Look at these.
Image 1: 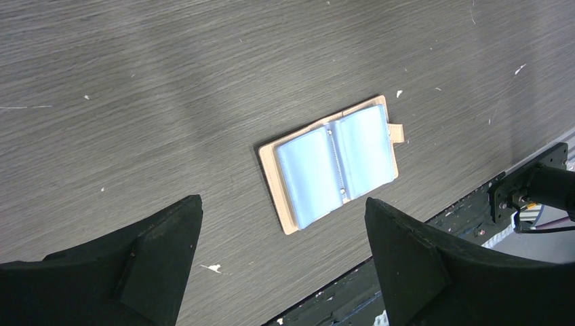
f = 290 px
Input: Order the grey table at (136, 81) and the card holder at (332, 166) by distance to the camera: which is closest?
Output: the grey table
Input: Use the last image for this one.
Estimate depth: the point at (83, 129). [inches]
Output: about 8.7 in
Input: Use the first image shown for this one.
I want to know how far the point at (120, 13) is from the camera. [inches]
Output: about 8.4 in
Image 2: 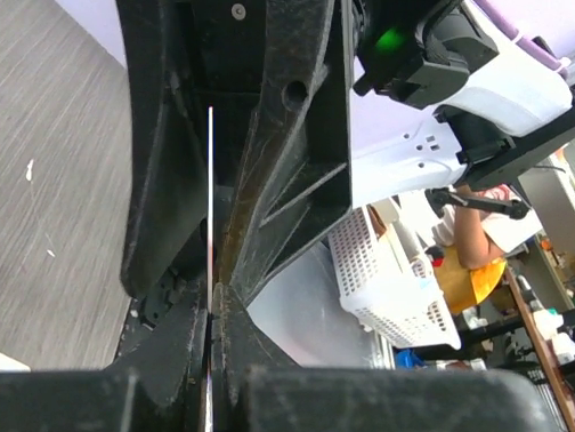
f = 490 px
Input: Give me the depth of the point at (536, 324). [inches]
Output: about 113.7 in
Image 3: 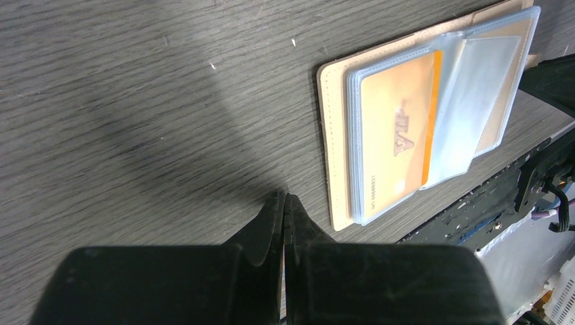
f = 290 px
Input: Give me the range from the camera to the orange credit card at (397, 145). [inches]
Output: about 6.4 in
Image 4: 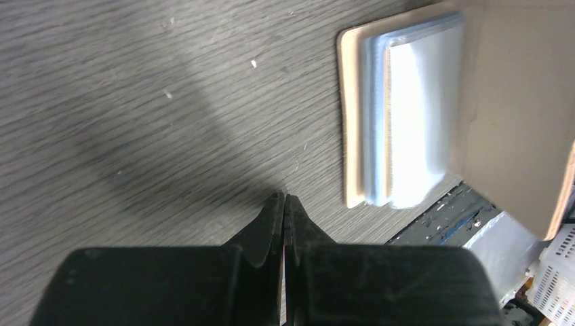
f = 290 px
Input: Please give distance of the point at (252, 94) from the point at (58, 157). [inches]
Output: about 2.7 in
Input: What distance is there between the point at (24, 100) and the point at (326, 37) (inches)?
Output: about 4.3 in
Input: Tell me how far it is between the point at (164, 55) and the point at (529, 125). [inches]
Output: about 6.3 in
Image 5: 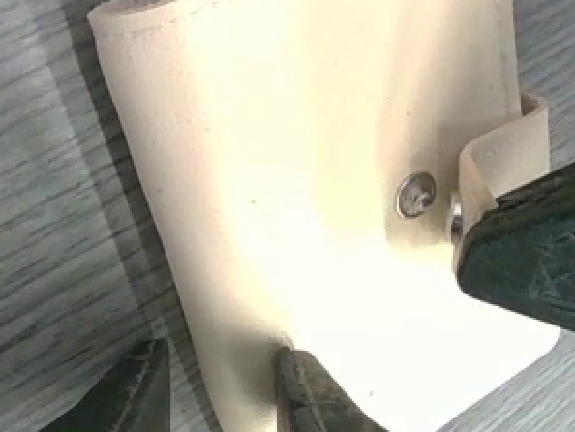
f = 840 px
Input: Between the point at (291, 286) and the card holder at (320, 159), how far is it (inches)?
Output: about 0.8 in
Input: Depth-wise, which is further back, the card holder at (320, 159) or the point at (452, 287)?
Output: the point at (452, 287)
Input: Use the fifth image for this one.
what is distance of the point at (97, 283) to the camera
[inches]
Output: about 5.5 in
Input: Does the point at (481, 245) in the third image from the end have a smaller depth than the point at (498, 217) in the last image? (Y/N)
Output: N
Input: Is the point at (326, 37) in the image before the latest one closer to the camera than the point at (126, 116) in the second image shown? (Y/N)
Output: Y
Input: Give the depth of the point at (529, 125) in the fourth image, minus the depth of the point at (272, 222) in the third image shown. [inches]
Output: 1.4 in
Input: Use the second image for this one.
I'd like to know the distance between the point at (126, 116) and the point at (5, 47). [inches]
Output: about 6.6 in
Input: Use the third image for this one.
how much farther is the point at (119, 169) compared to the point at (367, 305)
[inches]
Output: about 3.1 in
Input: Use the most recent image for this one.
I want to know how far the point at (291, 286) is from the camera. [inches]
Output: about 5.5 in
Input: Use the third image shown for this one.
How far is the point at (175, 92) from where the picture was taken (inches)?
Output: about 4.2 in
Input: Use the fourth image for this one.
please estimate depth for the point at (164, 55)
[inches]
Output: about 3.8 in
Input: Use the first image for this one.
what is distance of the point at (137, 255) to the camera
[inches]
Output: about 3.3 in
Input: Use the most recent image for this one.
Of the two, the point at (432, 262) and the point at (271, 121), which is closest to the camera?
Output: the point at (271, 121)
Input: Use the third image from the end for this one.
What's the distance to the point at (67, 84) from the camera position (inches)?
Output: about 3.5 in
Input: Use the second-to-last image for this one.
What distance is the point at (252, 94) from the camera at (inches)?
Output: about 4.7 in
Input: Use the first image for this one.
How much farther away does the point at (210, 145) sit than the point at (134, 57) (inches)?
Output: about 1.6 in
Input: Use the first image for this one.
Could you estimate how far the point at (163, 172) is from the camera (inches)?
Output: about 10.0 in
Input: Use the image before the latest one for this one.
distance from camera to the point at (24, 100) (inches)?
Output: about 3.2 in
